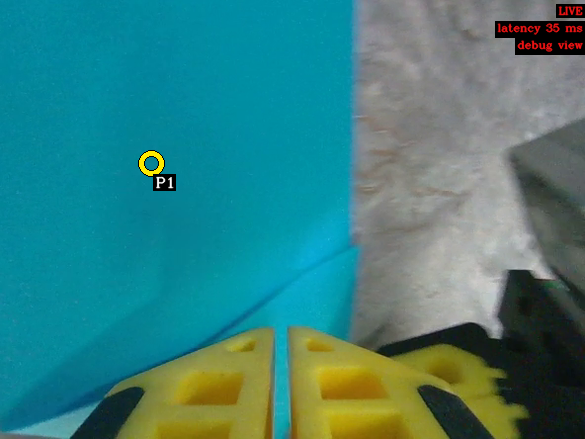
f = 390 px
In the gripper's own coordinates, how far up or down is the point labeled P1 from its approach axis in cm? 4.6 cm up.
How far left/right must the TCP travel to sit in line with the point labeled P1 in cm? 2.5 cm to the left.
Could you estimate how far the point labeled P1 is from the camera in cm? 7.5 cm.
